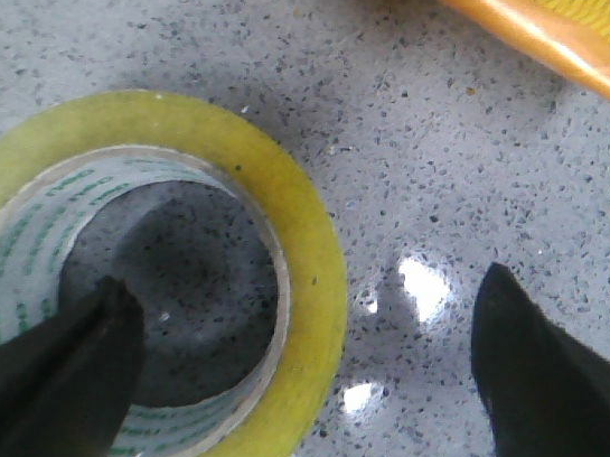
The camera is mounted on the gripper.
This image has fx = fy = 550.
If I drew a straight line from the surface at (103, 196) to the surface at (228, 365), how long would it be?
Answer:
About 7.0 centimeters, straight-line.
From where this photo was taken, how far away is the surface at (467, 100)?
Answer:
I'd say 19.3 centimeters.
Please tell me the depth of the surface at (358, 401) as seen from the camera.
Answer:
Its depth is about 18.8 centimeters.
